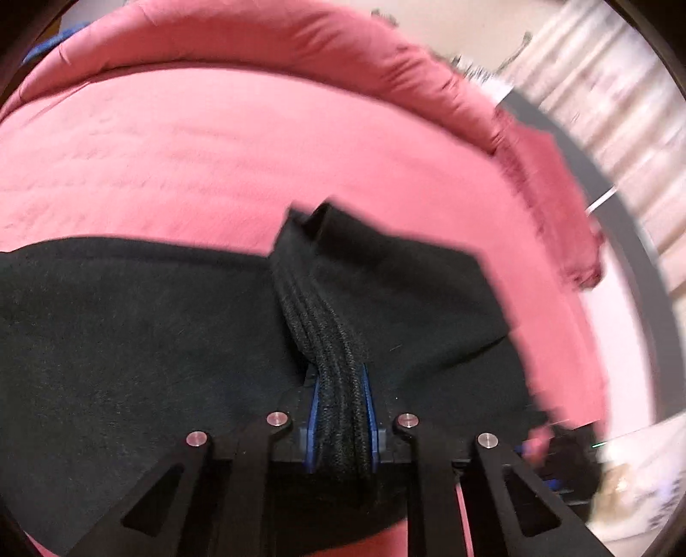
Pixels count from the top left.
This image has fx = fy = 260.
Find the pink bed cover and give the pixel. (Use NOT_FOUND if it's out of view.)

column 215, row 163

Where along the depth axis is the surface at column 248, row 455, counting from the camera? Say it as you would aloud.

Two inches

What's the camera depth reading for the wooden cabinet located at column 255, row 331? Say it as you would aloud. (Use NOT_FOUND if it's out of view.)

NOT_FOUND

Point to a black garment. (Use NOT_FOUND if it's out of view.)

column 150, row 326

